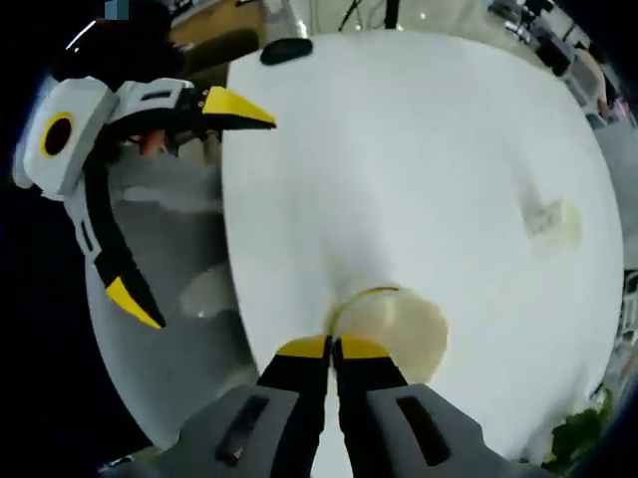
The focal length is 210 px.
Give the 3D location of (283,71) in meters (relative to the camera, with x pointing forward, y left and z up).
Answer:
(0.266, 0.077, 0.290)

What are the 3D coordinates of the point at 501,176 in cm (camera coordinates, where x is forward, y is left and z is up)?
(21.7, -24.8, 9.4)

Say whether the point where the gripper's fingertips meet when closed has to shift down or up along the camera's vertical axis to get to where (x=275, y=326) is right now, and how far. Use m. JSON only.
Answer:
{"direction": "down", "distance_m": 0.043}

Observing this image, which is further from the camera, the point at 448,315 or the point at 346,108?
the point at 346,108

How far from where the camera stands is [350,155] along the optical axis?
23.8cm

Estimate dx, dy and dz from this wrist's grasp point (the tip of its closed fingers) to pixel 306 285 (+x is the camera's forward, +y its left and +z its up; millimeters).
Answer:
(101, 36, 8)

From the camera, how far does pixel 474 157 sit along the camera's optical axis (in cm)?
22.4

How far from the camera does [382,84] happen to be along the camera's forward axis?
0.246 meters

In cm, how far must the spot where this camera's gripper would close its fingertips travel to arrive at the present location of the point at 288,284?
11.8

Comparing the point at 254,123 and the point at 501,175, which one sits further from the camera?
the point at 501,175

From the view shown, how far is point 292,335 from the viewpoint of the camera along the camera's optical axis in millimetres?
225

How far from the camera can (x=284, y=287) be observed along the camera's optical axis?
231mm

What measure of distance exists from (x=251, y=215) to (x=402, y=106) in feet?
0.828

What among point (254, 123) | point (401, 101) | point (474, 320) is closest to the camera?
point (254, 123)

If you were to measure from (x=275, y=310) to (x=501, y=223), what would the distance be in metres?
0.310

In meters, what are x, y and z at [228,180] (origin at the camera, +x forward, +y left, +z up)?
(0.251, 0.134, 0.082)

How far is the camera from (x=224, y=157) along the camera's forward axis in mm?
256

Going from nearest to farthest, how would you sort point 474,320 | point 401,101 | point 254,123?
point 254,123 → point 474,320 → point 401,101

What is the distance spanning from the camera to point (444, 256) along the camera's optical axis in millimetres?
217

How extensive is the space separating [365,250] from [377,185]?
75 mm

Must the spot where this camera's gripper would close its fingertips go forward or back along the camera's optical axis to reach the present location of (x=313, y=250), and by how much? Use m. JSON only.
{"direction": "forward", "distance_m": 0.104}

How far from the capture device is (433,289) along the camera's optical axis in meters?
0.215

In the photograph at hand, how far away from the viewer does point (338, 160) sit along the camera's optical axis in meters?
0.239

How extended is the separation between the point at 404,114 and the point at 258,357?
0.371 m

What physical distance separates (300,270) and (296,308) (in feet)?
0.142

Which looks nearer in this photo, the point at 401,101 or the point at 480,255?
the point at 480,255

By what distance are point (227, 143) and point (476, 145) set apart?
0.358 metres
